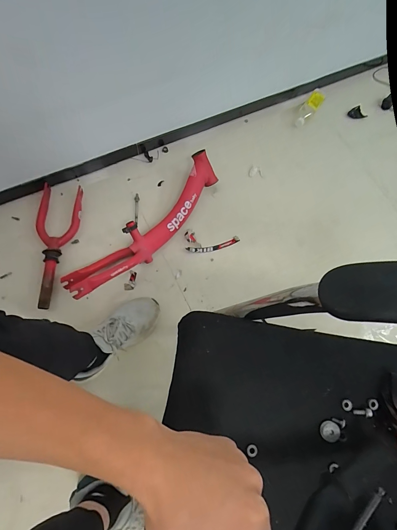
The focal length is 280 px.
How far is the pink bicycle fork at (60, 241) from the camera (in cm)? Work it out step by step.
Edges: (50, 188), (37, 305)
Physical size ≈ 34.2 cm
Apparent size = √((50 − 37)² + (305 − 188)²) = 118 px
Distance = focal length × physical size ÷ apparent size = 280 × 34.2 ÷ 118 = 81.2 cm
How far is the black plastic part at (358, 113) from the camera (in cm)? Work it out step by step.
Edges: (346, 115), (360, 106)
Physical size ≈ 6.5 cm
Apparent size = √((360 − 346)² + (115 − 106)²) = 17 px
Distance = focal length × physical size ÷ apparent size = 280 × 6.5 ÷ 17 = 107.1 cm
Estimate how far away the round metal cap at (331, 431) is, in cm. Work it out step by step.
Edges: (330, 420), (330, 443)
Physical size ≈ 2.7 cm
Apparent size = 443 − 420 = 23 px
Distance = focal length × physical size ÷ apparent size = 280 × 2.7 ÷ 23 = 32.9 cm
